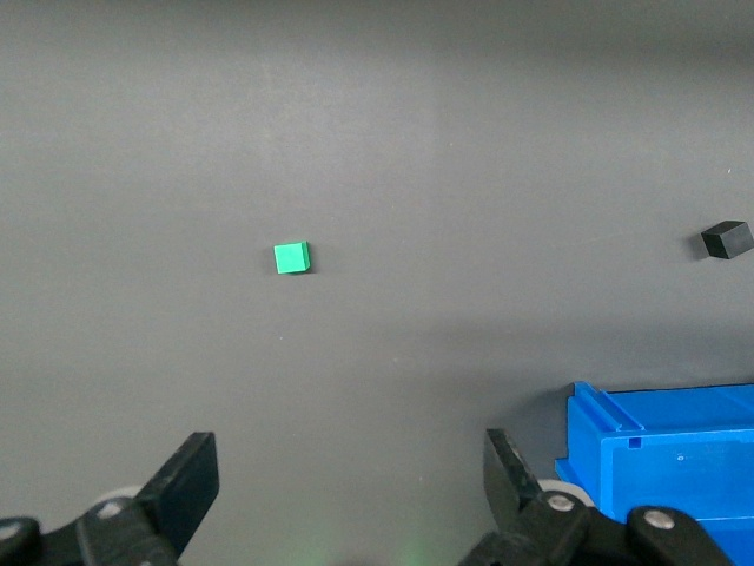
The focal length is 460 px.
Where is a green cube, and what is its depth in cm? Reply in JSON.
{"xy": [291, 256], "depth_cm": 57.5}
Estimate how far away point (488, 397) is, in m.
0.64
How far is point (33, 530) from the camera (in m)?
0.10
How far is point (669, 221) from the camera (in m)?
0.58
